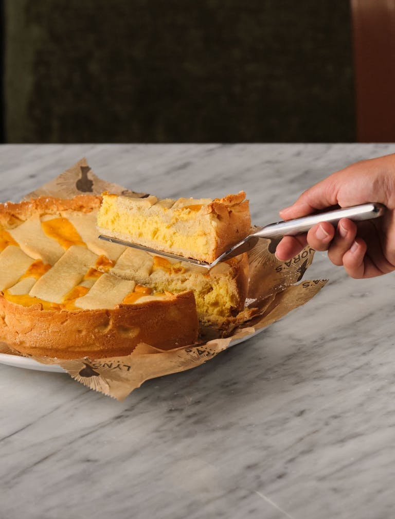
the cake at (177, 223) z distance from camera (inches): 39.7
d(the cake at (177, 223), the cake server at (275, 232)) (inches): 4.3
the cake at (177, 223) end-to-end length (inches): 5.3
real length of the cake server at (275, 232) (inches): 9.1
